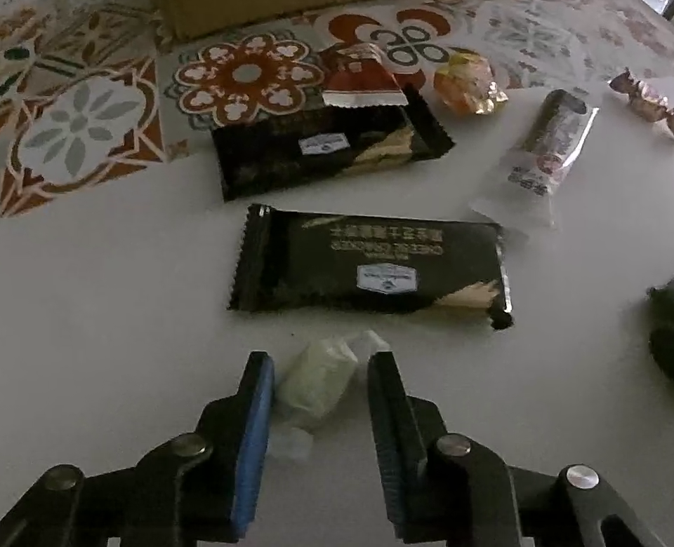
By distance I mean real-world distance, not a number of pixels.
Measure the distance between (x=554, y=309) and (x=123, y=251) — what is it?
0.157m

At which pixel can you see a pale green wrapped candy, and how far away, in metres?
[319, 383], 0.118 metres

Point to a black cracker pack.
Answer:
(371, 271)

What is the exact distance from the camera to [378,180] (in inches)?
6.35

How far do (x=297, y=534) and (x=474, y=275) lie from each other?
9.5 cm

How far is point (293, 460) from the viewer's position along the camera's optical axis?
0.377 feet

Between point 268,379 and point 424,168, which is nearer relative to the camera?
point 268,379

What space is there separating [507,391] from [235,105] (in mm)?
163

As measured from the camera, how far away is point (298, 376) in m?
0.120

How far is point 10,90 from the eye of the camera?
0.197 m

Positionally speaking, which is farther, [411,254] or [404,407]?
[411,254]

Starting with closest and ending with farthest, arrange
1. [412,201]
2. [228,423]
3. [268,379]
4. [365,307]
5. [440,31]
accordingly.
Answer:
[228,423] → [268,379] → [365,307] → [412,201] → [440,31]

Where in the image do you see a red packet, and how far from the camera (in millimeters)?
(361,78), 160 millimeters

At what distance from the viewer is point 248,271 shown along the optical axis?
0.139 m

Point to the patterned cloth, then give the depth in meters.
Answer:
(45,131), 0.177 meters

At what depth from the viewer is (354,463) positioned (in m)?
0.115

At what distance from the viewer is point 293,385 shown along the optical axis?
0.119 m

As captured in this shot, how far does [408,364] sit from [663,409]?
4.03 inches

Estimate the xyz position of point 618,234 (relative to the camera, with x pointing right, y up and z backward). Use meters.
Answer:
(0.120, 0.015, -0.156)

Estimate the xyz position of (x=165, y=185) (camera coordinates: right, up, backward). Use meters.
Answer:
(-0.068, 0.035, -0.160)

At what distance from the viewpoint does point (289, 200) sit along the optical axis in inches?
6.15

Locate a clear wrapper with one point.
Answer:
[547,152]

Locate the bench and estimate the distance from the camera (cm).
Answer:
(45, 341), 12.8 cm
